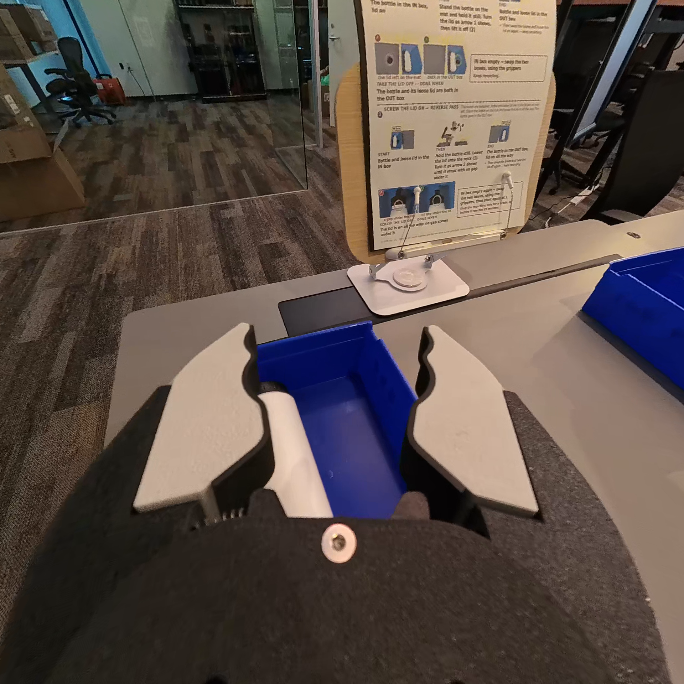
i need the depth for pixel column 362, row 503
Measure in meters. Number only.
Answer:
0.335
How far off is the grey table at column 555, row 370 from whoever took this picture? Measure in meters. Number only.
Answer:
0.469
Camera distance of the white bottle at column 292, row 444? Measure in meters. Number only.
Answer:
0.314
Which is farther out, pixel column 179, row 144 or pixel column 360, row 465?
Answer:
pixel column 179, row 144
Find the distance between the grey table at column 555, row 370 and the dark mat at column 322, row 307. Measure in meters. Number only.
Answer:
0.413
From this vantage point, how far off is the black lid at column 272, row 387? Measure in meters. Number only.
Answer:
0.362
